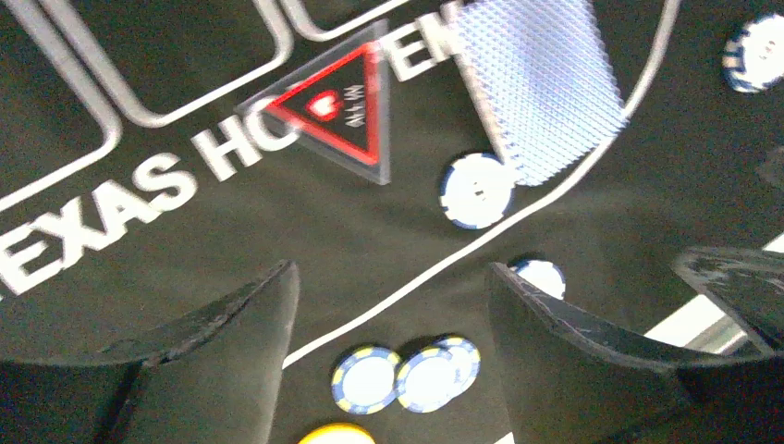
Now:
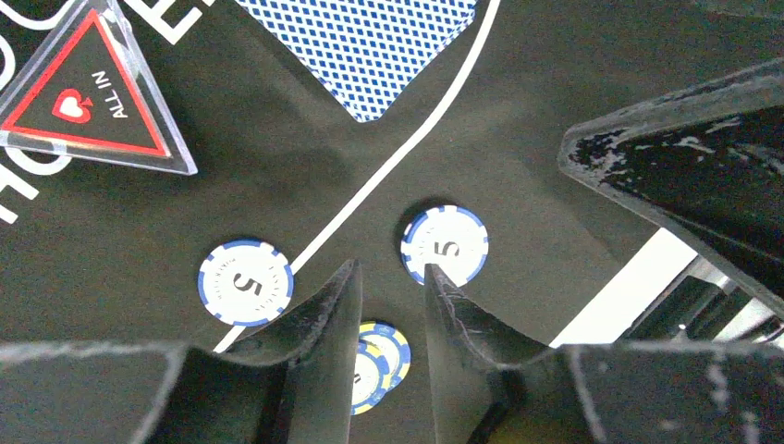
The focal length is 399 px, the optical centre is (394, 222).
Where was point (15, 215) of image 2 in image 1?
[233, 172]
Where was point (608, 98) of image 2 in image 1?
[668, 215]
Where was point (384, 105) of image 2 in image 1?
[539, 175]
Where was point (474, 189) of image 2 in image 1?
[564, 254]
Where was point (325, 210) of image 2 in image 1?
[460, 240]
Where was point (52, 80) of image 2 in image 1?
[318, 82]
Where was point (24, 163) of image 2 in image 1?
[257, 134]
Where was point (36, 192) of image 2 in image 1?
[257, 159]
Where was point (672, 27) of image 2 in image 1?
[720, 178]
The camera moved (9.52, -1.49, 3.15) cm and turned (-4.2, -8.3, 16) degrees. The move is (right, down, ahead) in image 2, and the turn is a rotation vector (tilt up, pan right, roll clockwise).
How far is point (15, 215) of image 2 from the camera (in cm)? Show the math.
Match in image 1: (233, 172)
Lens distortion: small
With the camera's turn undone = (233, 172) rotated by (4.2, 8.3, -16) degrees = (284, 182)
Parallax in x = 284 - 15 = 269 px
Pixels from centre = 284 - 394 = -110 px
Depth = (focal length · move right - pixels from centre · move ahead) / parallax = (399 · 9.52 - (-110) · 3.15) / 269 = (3798.48 - (-346.5)) / 269 = 4144.98 / 269 = 15.4 cm
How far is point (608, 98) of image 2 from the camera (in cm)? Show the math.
Match in image 1: (668, 215)
Lens distortion: small
With the camera's turn undone = (668, 215) rotated by (4.2, 8.3, -16) degrees = (747, 89)
Parallax in x = 747 - 608 = 139 px
Pixels from centre = 747 - 394 = 353 px
Depth = (focal length · move right - pixels from centre · move ahead) / parallax = (399 · 9.52 - 353 · 3.15) / 139 = (3798.48 - 1111.95) / 139 = 2686.53 / 139 = 19.3 cm
